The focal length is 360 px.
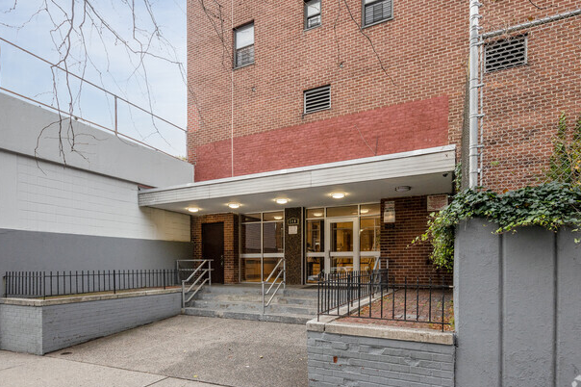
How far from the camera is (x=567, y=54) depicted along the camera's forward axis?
26.6ft

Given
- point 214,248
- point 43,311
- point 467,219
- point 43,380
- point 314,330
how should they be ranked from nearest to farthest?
point 467,219, point 314,330, point 43,380, point 43,311, point 214,248

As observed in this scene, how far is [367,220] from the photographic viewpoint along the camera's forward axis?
10994 millimetres

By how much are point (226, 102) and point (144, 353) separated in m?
8.67

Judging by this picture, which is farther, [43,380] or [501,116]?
[501,116]

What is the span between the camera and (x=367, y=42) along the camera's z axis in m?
10.5

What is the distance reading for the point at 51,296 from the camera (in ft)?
25.8

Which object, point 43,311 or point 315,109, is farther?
point 315,109

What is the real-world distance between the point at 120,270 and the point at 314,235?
19.3 ft

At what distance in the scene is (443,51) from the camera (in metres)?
9.59

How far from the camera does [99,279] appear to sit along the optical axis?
31.4ft

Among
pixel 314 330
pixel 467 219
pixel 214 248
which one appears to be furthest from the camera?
pixel 214 248

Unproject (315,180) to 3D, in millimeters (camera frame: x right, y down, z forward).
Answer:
(605, -310, 8696)

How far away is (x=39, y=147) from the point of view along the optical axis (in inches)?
330

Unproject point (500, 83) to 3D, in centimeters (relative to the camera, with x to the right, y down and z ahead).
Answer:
(465, -244, 814)

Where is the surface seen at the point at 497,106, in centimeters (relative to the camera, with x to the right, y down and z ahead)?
(454, -191, 805)

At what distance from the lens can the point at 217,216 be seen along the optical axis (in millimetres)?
13162

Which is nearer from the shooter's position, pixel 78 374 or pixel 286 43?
pixel 78 374

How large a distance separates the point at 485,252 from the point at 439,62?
7.31 meters

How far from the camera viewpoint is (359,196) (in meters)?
10.2

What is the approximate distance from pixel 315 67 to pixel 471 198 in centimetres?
853

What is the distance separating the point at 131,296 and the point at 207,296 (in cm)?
238

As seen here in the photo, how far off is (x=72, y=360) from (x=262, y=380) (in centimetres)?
384
